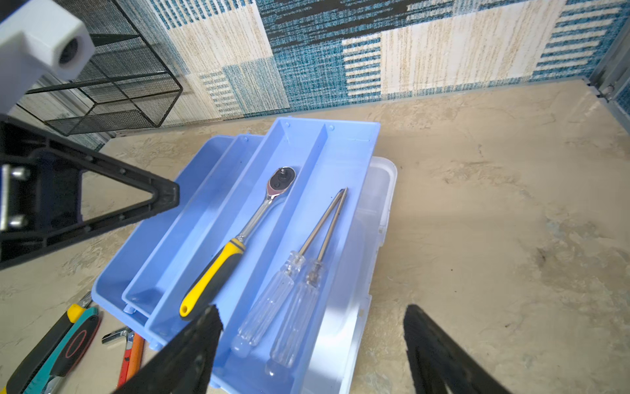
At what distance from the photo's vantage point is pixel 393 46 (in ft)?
1.326

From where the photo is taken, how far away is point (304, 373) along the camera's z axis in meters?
0.133

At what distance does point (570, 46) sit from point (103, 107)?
101.7 cm

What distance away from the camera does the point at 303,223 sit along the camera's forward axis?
0.202 metres

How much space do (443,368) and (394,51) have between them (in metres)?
0.466

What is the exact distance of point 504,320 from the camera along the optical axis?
0.705ft

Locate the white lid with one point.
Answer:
(375, 222)

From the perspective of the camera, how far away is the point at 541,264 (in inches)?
9.13

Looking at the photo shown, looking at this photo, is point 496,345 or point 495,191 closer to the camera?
point 496,345

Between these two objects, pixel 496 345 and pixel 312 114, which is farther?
pixel 312 114

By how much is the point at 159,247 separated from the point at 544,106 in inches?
22.18

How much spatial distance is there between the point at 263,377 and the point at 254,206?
0.133 metres

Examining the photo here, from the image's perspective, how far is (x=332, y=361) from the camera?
0.229 meters

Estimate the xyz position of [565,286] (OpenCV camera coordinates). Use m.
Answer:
(0.249, 0.084, 0.217)

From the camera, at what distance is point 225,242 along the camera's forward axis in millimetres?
206

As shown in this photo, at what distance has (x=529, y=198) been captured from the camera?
10.66 inches

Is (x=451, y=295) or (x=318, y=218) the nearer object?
(x=318, y=218)

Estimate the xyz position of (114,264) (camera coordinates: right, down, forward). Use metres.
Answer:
(-0.257, 0.086, 0.289)
